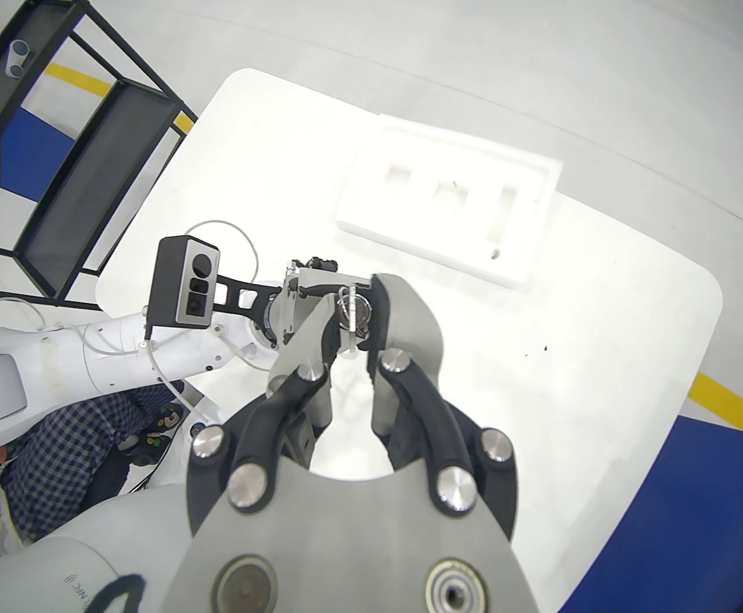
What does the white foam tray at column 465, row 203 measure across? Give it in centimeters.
about 21.4 cm
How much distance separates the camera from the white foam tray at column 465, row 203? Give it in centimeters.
about 42.9 cm
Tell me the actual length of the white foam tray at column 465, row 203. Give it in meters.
about 0.314 m
